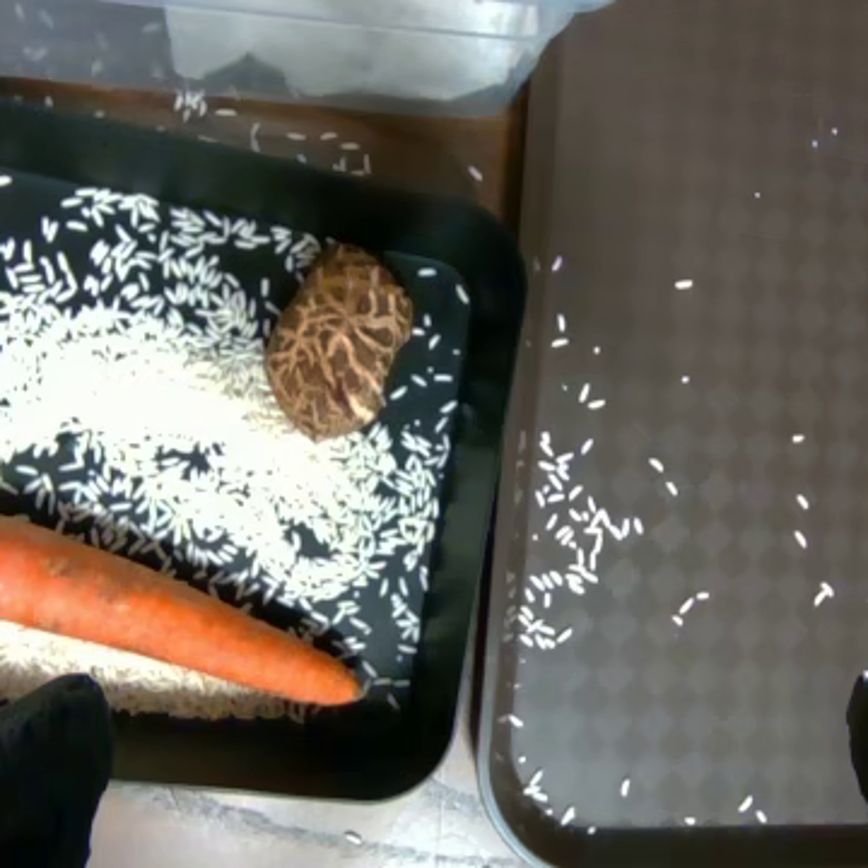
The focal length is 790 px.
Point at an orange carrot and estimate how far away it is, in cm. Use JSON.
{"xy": [8, 567], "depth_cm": 22.8}
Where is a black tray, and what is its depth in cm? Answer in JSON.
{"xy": [358, 755], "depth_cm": 26.2}
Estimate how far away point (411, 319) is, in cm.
26.7
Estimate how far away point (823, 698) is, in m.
0.306
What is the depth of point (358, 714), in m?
0.273
